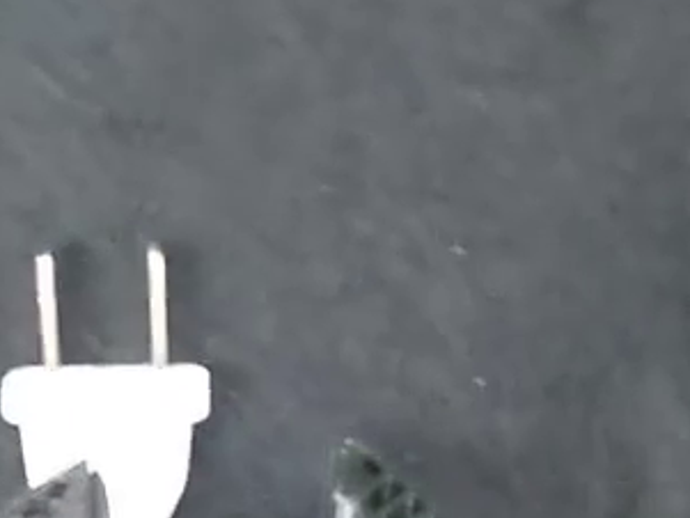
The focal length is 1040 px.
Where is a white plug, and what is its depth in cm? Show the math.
Pixel: (120, 418)
Edge pixels: (21, 435), (187, 472)
Apparent span = √((187 − 21)² + (472 − 435)²) = 170 px
Real span ≈ 2.0 cm
Depth = focal length × real span / apparent span = 1040 × 2.0 / 170 = 12.2 cm
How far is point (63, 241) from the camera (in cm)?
12.3
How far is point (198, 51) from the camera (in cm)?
12.0
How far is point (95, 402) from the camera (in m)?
0.12
